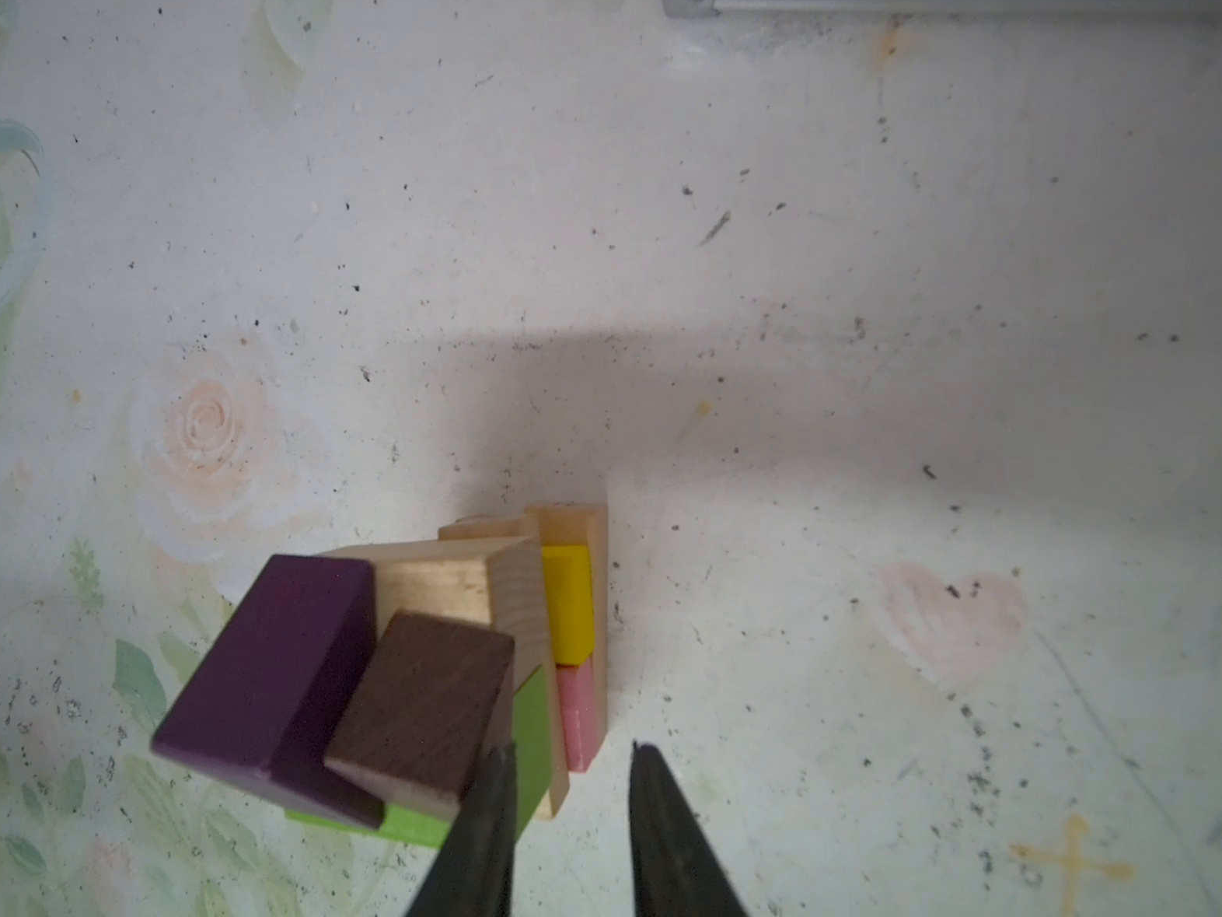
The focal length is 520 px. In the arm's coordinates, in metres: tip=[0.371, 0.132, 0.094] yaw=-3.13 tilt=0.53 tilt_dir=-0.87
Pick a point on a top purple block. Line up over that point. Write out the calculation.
Top purple block: at (246, 727)
Spot straight below the gripper: (653, 627)
Offset right in the image ≈ -0.055 m
Offset up in the image ≈ 0.008 m (measured parallel to the ground, though from here the point appears below the landing spot)
Image right, in the arm's axes = (cos(yaw), sin(yaw)) = (cos(-3.13), sin(-3.13)) = (-1.000, -0.012)
Image up, in the arm's axes = (-sin(yaw), cos(yaw)) = (0.012, -1.000)
Move = offset right × image right + offset up × image up = -0.055 × (-1.000, -0.012) + 0.008 × (0.012, -1.000) = (0.055, -0.007) m
Goal = tip + move = (0.371, 0.132) + (0.055, -0.007) = (0.426, 0.125) m
Distance to move = √(0.055² + (-0.007)²) = 0.055 m
Lined up already (within 0.02 m)? 0.055 ≥ 0.02, so no
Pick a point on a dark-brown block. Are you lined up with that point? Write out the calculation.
Dark-brown block: at (427, 714)
Spot straight below the gripper: (653, 627)
Offset right in the image ≈ -0.026 m
Offset up in the image ≈ 0.008 m (measured parallel to the ground, though from here the point appears below the landing spot)
Image right, in the arm's axes = (cos(yaw), sin(yaw)) = (cos(-3.13), sin(-3.13)) = (-1.000, -0.012)
Image up, in the arm's axes = (-sin(yaw), cos(yaw)) = (0.012, -1.000)
Move = offset right × image right + offset up × image up = -0.026 × (-1.000, -0.012) + 0.008 × (0.012, -1.000) = (0.026, -0.008) m
Goal = tip + move = (0.371, 0.132) + (0.026, -0.008) = (0.397, 0.124) m
Distance to move = √(0.026² + (-0.008)²) = 0.027 m
Lined up (within 0.02 m)? 0.027 ≥ 0.02, so no
